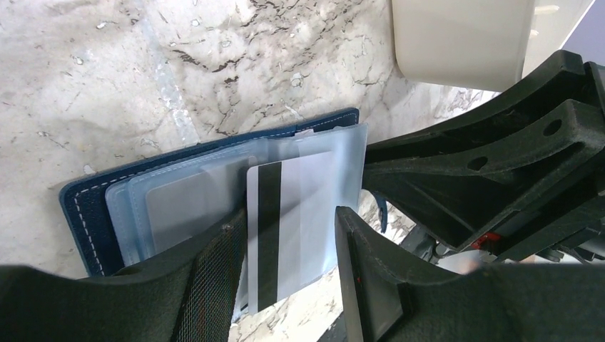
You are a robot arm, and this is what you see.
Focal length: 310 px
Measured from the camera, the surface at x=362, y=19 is 180 mm away.
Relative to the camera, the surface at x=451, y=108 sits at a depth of 318 mm.
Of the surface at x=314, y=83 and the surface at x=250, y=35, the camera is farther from the surface at x=314, y=83.
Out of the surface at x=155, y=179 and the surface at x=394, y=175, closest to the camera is the surface at x=155, y=179.
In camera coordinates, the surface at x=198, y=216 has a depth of 130 mm.
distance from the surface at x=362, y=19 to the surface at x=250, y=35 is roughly 81 mm
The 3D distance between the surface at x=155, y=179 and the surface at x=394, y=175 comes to 130 mm.
